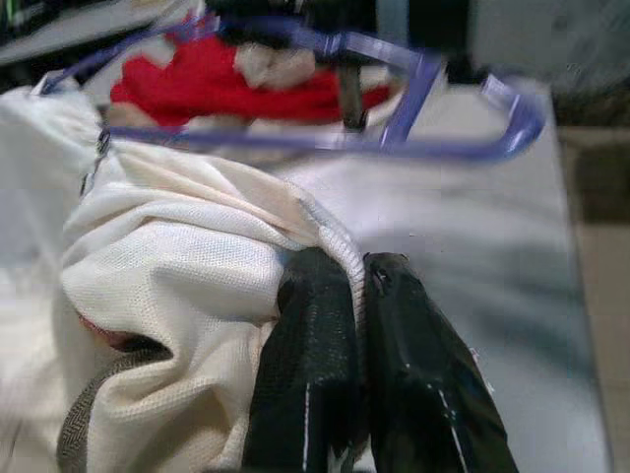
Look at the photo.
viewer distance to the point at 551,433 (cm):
17.4
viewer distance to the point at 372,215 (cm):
28.8
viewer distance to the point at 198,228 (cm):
10.0
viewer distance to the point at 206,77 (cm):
39.1
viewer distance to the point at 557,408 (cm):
18.0
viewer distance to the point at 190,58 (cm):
43.2
